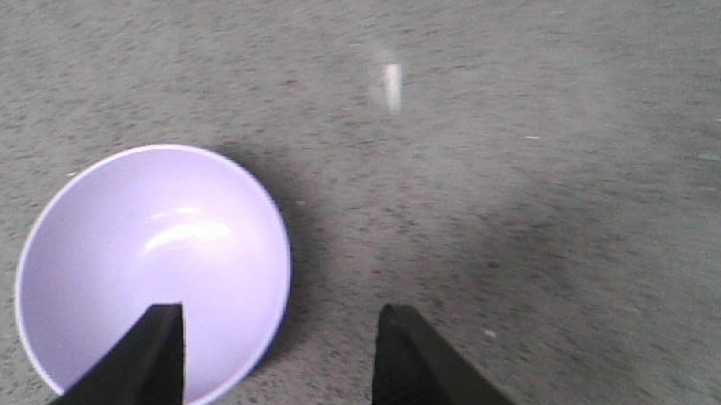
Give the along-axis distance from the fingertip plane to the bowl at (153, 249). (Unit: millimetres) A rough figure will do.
In the gripper's forward direction, the gap from the tips to the bowl at (153, 249) measures 227 millimetres.
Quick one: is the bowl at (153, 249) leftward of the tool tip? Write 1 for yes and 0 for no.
1
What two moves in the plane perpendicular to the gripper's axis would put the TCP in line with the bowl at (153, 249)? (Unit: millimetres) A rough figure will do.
To line the gripper up with the bowl at (153, 249) in its own frame, it should move 64 millimetres left and 95 millimetres down.
